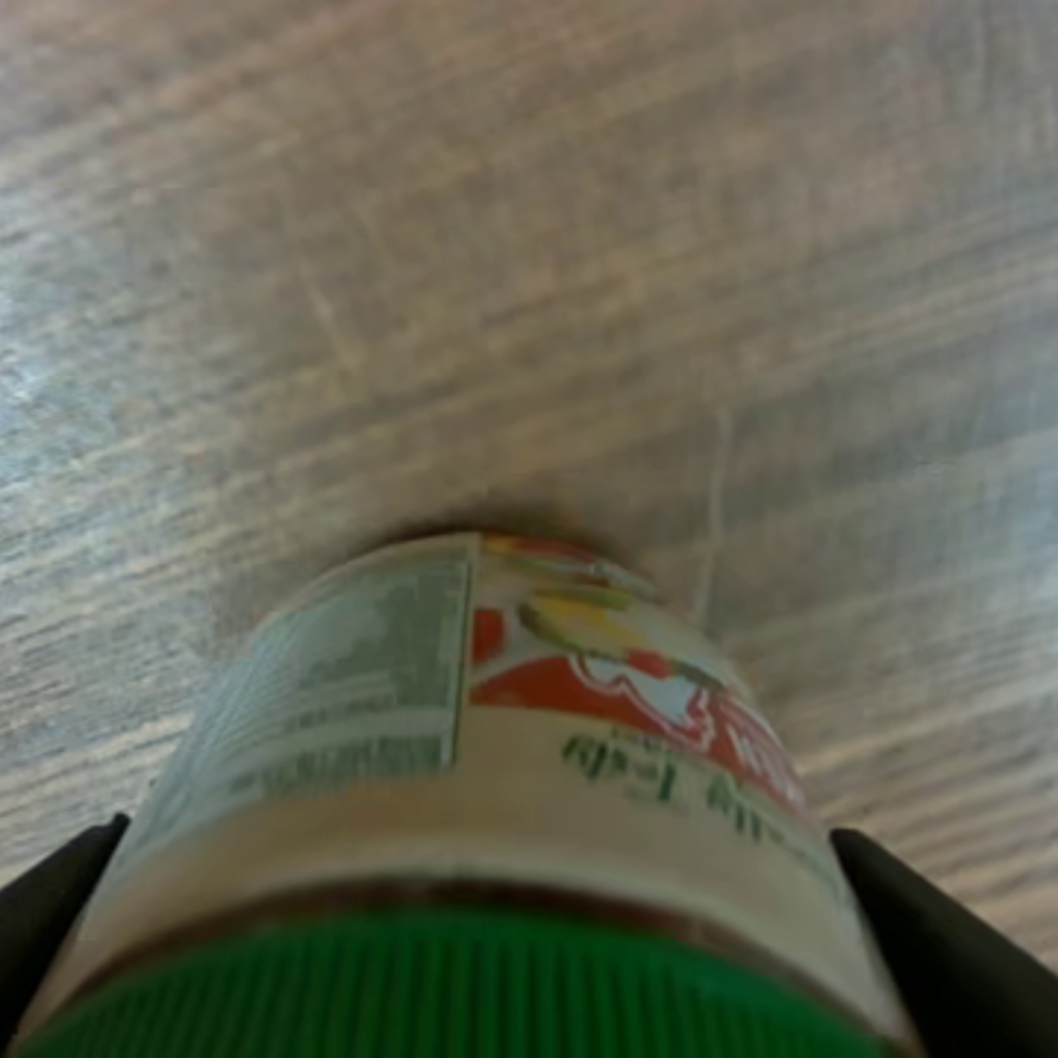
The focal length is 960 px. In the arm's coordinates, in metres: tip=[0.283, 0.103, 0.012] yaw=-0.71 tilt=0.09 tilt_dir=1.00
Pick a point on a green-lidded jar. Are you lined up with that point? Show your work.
Green-lidded jar: pixel (433, 706)
Where the gripper would land: (481, 738)
Error right in the picture ≈ -0.003 m
Error up in the picture ≈ 0.025 m
Picture right, in the arm's axes = (cos(yaw), sin(yaw)) = (cos(-0.71), sin(-0.71)) = (0.758, -0.652)
Picture up, in the arm's axes = (-sin(yaw), cos(yaw)) = (0.652, 0.758)
Move = error right · picture right + error up · picture up = -0.003 · (0.758, -0.652) + 0.025 · (0.652, 0.758) = (0.014, 0.021) m
New position = tip + move = (0.283, 0.103) + (0.014, 0.021) = (0.297, 0.124) m
Length of the move = √(0.014² + 0.021²) = 0.025 m
Lined up (within 0.02 m)? 0.025 ≥ 0.02, so no
